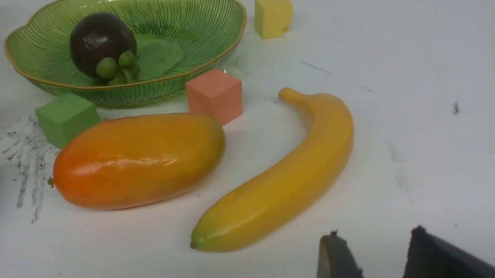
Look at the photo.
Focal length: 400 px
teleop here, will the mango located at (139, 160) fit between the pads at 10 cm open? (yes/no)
Yes
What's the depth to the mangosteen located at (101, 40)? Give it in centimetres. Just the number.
36.9
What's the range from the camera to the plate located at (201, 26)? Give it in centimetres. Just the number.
47.7
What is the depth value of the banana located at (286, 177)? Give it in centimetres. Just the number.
26.3
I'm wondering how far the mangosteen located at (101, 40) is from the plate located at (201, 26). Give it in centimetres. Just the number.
14.8
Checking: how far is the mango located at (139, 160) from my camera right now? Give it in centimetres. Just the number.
26.0
